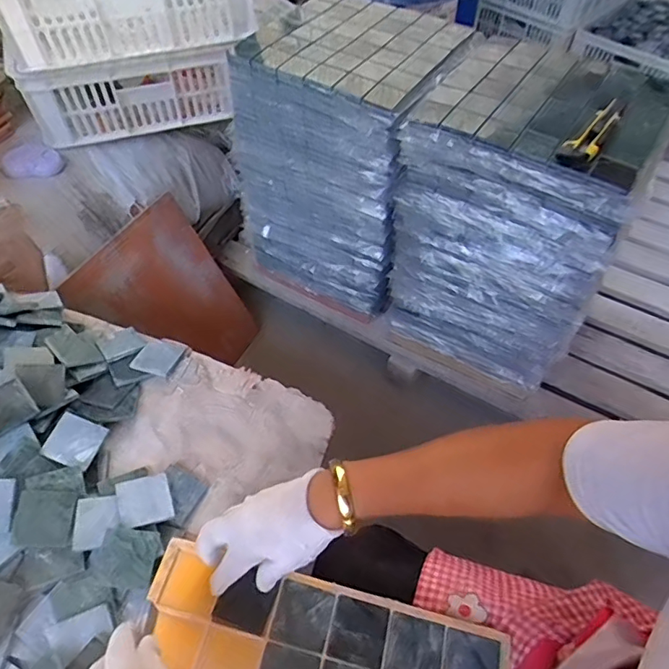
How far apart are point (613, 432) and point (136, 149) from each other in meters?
0.987

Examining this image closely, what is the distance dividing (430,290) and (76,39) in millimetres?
742

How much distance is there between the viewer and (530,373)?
1.029 m

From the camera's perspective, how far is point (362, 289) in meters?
1.123

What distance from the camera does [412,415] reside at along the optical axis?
46.21 inches

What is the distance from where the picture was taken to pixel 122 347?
639mm

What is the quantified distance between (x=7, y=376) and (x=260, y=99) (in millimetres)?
598

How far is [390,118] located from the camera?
0.806 metres

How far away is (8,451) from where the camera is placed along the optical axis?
0.522 m

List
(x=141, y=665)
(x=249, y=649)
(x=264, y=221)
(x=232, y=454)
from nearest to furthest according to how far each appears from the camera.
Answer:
(x=141, y=665)
(x=249, y=649)
(x=232, y=454)
(x=264, y=221)

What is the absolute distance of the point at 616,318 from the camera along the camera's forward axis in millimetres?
1207

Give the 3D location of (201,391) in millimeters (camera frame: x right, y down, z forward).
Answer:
(-158, 68, 608)

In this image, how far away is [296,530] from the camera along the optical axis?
1.354ft

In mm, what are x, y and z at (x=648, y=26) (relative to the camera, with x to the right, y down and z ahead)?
(1146, -1125, 1872)

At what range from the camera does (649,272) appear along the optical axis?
1306 mm

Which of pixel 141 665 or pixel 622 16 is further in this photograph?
pixel 622 16

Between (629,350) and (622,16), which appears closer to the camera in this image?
(629,350)

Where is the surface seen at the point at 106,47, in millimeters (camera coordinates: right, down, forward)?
(-378, -477, 851)

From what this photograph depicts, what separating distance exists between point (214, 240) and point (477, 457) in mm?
980

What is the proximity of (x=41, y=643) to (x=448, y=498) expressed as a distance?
0.375 m

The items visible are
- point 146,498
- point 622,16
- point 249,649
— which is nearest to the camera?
point 249,649

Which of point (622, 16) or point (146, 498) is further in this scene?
point (622, 16)

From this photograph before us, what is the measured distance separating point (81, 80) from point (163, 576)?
833 mm
